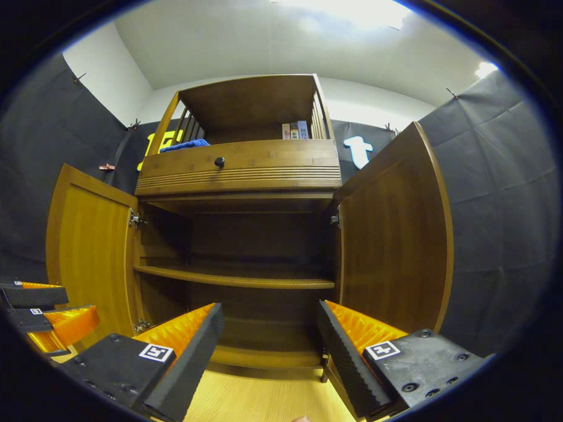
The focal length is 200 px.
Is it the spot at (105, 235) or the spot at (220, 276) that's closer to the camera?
The spot at (105, 235).
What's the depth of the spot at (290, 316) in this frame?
692 millimetres.
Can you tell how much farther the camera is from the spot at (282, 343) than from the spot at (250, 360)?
126 millimetres.
